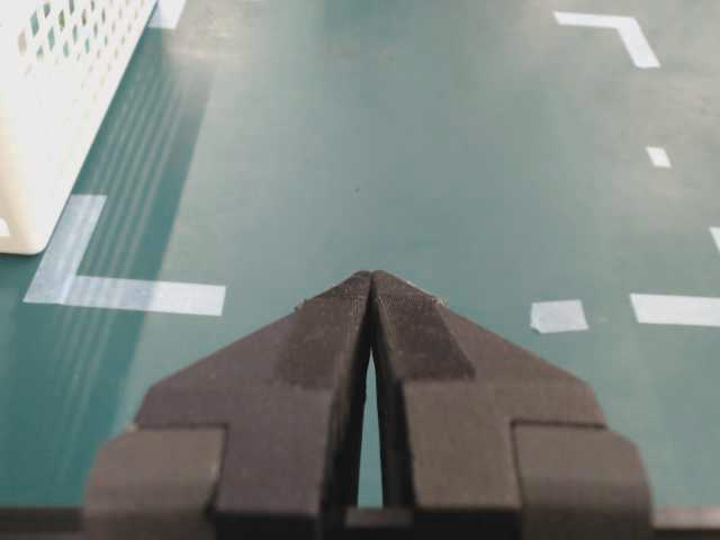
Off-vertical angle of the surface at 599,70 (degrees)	90
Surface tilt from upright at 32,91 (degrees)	2
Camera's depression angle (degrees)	47
